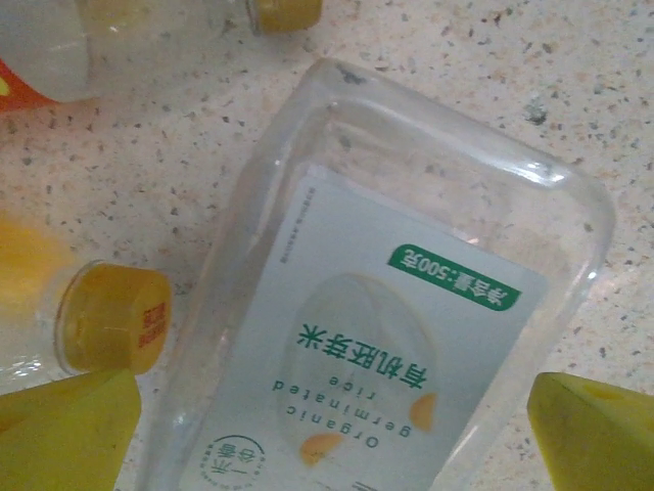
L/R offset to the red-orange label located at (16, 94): left 0.08 m
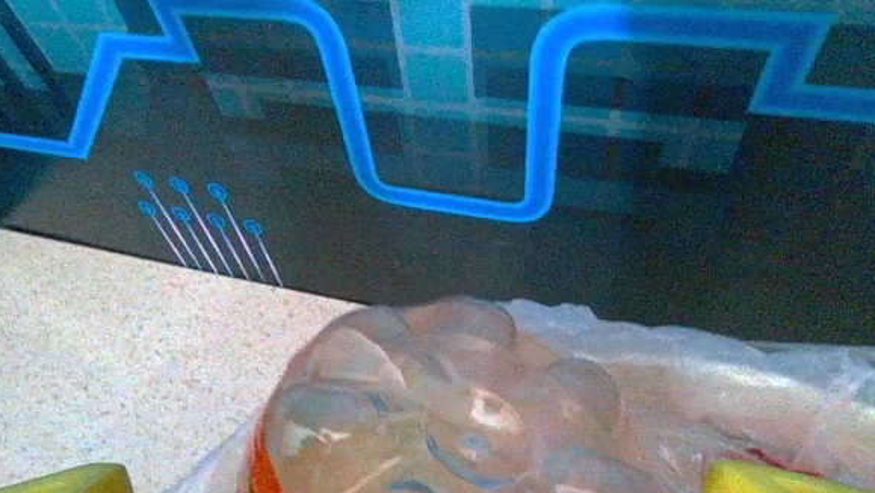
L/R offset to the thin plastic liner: right 0.08 m
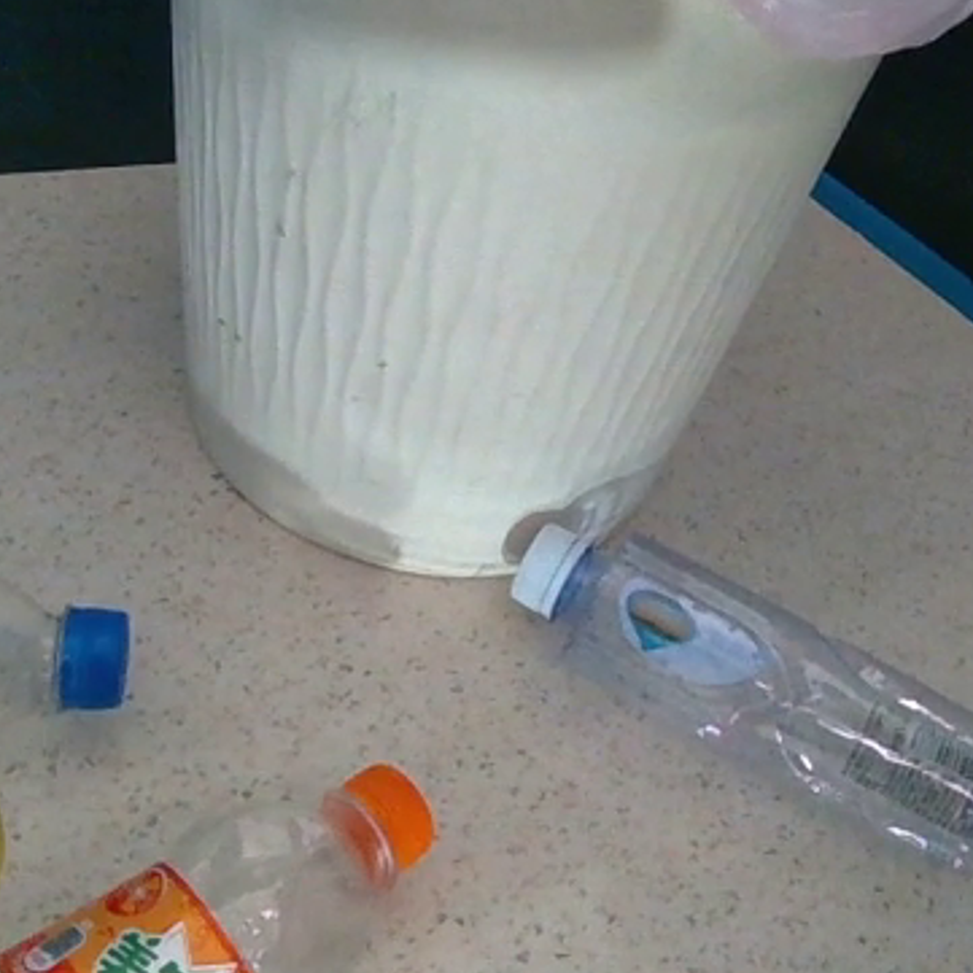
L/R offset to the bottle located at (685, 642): right 0.06 m
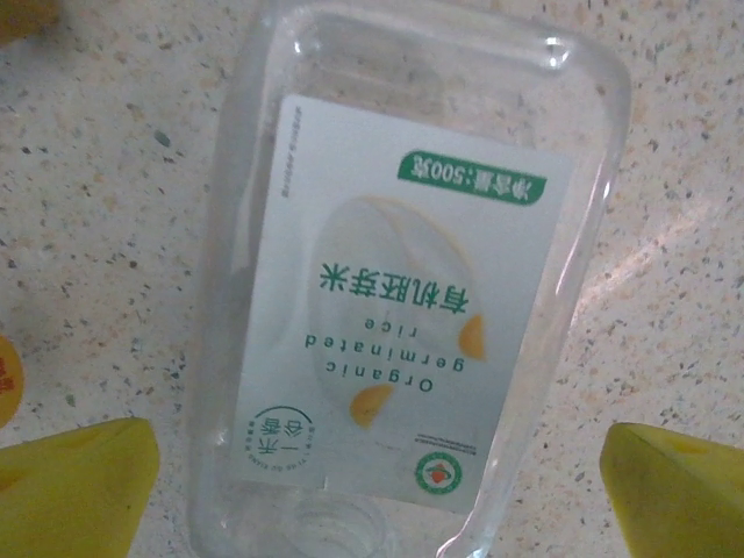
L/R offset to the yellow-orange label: left 0.10 m
